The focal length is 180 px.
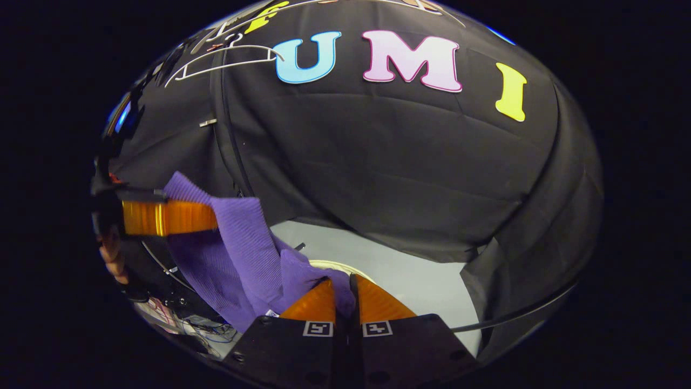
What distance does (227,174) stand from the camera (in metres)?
0.92

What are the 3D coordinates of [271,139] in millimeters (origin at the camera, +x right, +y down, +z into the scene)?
(-377, -339, 765)

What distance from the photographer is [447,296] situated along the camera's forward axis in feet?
1.96

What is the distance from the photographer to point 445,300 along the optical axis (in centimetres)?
58.4

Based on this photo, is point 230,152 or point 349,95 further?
point 230,152

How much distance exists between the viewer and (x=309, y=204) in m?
1.00

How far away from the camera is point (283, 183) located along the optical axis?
0.94 meters

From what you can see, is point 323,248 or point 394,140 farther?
point 323,248

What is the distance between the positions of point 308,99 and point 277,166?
0.45 metres

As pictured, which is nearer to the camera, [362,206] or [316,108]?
[316,108]

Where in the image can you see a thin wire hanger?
(229, 48)

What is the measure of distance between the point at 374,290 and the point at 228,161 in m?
1.10

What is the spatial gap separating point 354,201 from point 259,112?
697mm

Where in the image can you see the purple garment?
(237, 243)

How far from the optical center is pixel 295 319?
0.07 m

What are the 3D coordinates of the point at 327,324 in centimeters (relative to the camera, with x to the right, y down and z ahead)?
(-1.0, 7.1, 6.4)

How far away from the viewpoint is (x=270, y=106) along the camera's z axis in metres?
0.64

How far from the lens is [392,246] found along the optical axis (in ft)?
2.88

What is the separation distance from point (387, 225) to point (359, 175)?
1.100 ft
